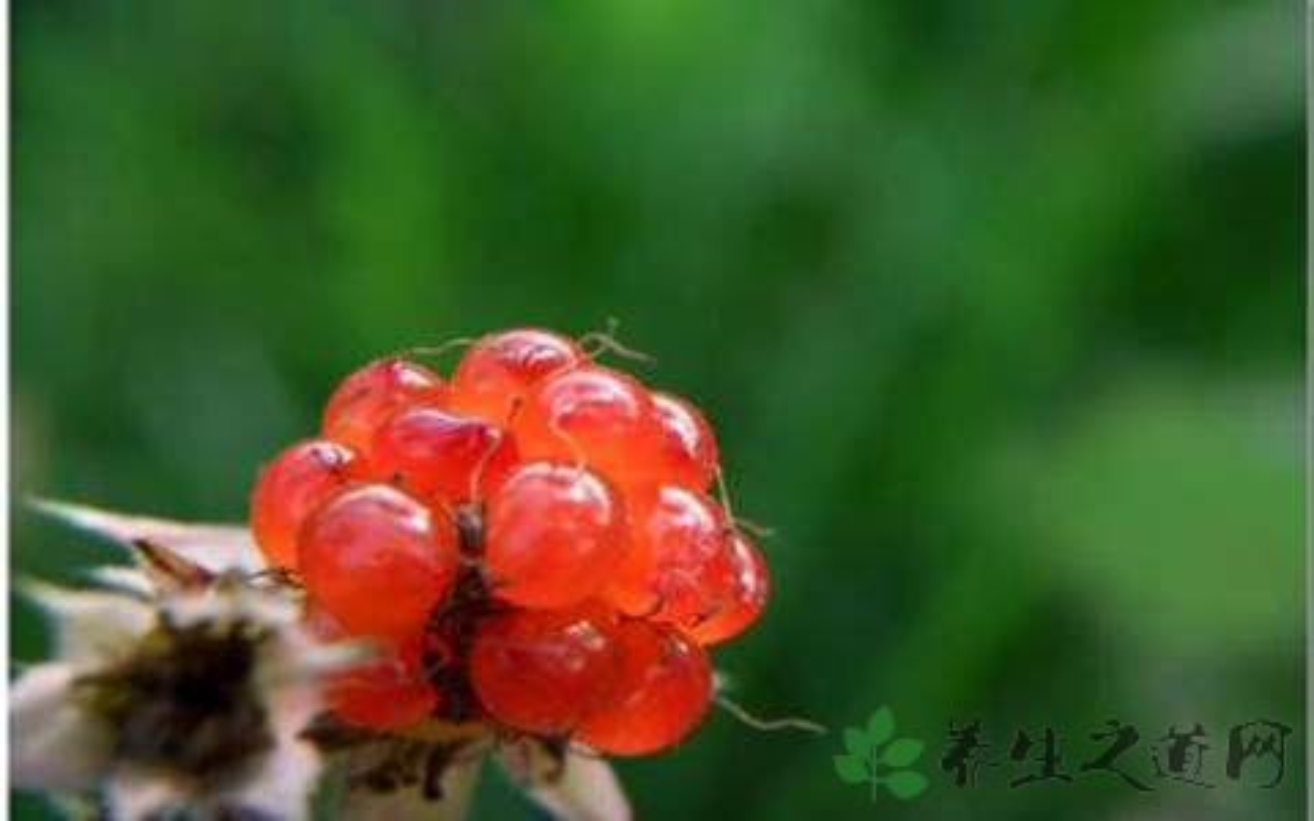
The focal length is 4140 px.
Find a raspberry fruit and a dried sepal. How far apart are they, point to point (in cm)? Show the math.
Raspberry fruit: at (516, 548), depth ~ 10.3 cm
Dried sepal: at (165, 535), depth ~ 10.5 cm
Gap in the image plane ~ 0.9 cm
Depth gap = 10.5 - 10.3 = 0.2 cm
Straight-line distance = sqrt(gap in the image plane**2 + depth gap**2) = sqrt(0.9**2 + 0.2**2) = 0.9 cm
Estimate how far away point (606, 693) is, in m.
0.105
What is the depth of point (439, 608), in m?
0.104
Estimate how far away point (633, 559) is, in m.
0.106
